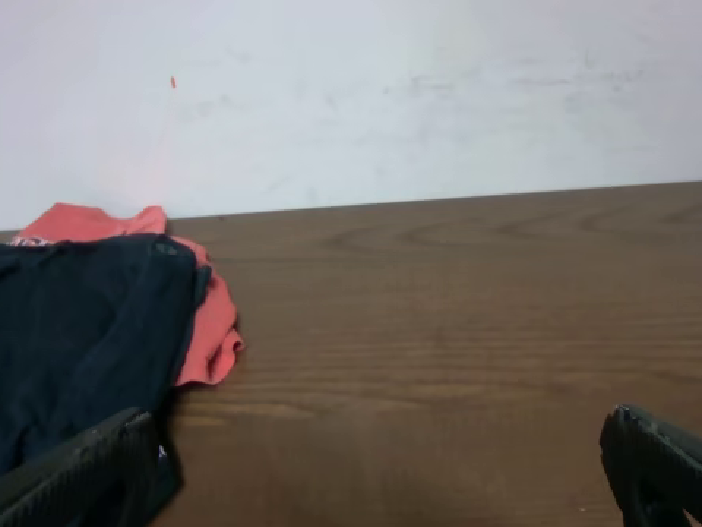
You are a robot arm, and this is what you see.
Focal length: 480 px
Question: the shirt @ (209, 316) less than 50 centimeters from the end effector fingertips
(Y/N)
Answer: Y

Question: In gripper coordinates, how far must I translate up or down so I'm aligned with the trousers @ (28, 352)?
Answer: Down: 10.6 centimeters

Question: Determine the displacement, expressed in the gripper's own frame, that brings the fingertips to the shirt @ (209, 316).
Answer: Left: 14.0 centimeters, down: 13.6 centimeters and forward: 25.8 centimeters

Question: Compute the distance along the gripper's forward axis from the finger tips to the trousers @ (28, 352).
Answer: 16.8 centimeters

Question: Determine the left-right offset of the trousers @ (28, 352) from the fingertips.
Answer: Left: 22.0 centimeters

